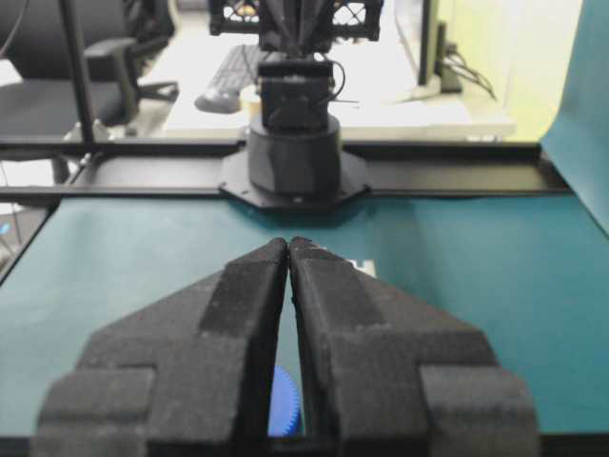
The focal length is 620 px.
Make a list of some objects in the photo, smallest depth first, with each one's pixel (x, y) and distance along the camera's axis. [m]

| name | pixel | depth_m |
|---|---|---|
| computer mouse | [214, 100] | 1.133 |
| computer monitor | [417, 20] | 1.230 |
| black keyboard | [238, 70] | 1.321 |
| black office chair | [44, 104] | 1.678 |

